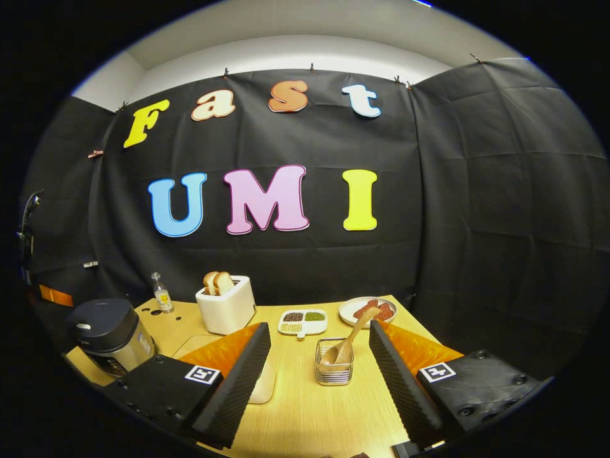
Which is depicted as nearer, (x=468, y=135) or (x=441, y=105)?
(x=468, y=135)

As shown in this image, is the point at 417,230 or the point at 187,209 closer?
the point at 187,209

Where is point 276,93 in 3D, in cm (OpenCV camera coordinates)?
(-16.0, -78.7, 81.6)

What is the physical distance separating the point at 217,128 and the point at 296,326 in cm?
97.7

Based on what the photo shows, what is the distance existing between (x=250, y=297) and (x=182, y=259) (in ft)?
1.286

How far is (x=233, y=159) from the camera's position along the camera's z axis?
80.1 centimetres

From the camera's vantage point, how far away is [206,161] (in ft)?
2.573

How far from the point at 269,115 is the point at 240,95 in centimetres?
22.4

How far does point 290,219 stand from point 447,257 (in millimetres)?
792

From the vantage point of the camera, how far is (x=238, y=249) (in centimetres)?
82.8

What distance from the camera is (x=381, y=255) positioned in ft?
3.074

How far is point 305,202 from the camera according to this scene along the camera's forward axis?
0.863 metres

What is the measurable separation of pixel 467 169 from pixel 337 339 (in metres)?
1.022

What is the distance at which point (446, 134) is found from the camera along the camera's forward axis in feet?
2.709

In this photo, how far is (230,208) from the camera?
81.5cm

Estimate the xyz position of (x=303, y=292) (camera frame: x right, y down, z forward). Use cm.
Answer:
(-1.0, 32.5, 87.6)

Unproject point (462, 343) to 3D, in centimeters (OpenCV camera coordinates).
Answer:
(76.7, 64.4, 61.4)

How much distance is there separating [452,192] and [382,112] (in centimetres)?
66.0

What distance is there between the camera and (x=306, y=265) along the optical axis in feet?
2.865

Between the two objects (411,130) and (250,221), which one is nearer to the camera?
(250,221)

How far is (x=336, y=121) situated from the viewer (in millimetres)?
890
